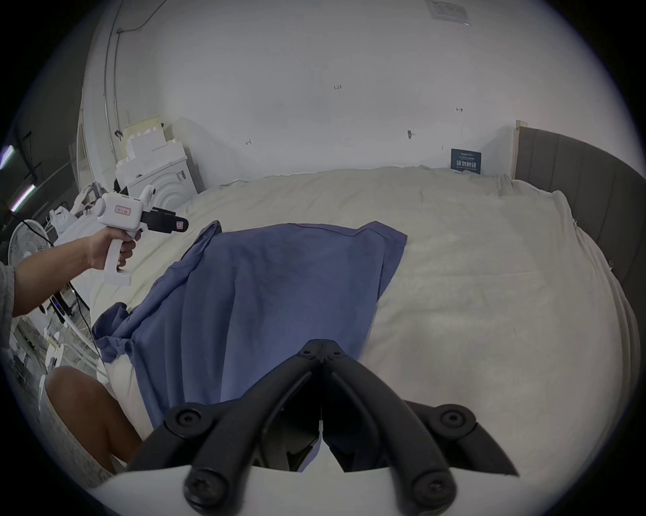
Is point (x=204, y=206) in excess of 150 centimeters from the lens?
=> Nope
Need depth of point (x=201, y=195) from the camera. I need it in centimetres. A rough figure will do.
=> 108
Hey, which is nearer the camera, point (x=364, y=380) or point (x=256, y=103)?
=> point (x=364, y=380)
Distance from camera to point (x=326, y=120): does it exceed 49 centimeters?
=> Yep
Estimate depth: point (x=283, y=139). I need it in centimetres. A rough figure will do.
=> 98
